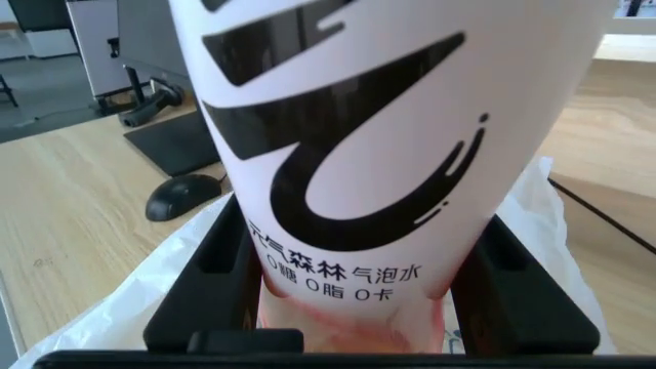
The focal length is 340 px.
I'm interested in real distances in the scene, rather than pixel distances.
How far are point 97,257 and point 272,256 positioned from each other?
348mm

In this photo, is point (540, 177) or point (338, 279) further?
point (540, 177)

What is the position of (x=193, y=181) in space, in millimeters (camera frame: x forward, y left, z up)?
(408, 162, 4)

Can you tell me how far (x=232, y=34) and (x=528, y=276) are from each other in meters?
0.079

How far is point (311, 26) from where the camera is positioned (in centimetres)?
4.1

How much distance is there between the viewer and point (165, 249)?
0.230 m

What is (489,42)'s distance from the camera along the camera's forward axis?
4.1 centimetres

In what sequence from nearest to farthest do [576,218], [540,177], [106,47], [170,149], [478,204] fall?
1. [478,204]
2. [540,177]
3. [576,218]
4. [170,149]
5. [106,47]

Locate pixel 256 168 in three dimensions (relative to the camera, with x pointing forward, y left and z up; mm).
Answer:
(59, 12, 3)

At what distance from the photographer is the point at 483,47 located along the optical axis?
0.137ft

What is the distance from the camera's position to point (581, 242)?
31.9 cm

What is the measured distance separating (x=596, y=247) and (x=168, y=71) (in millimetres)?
576

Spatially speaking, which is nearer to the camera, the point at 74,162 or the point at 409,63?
the point at 409,63

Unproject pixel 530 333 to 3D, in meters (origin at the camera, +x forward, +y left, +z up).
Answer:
(0.065, -0.039, -0.029)

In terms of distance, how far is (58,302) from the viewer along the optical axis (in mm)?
294

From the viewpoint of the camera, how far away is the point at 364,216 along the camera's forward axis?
0.060 metres

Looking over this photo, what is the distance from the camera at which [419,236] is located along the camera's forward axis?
0.065 m

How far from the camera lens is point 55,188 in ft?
1.532

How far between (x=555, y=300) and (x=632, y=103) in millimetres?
396

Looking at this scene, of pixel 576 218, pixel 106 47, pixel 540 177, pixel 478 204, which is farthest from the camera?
pixel 106 47

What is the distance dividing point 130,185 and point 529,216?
472mm

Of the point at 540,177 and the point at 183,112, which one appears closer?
the point at 540,177
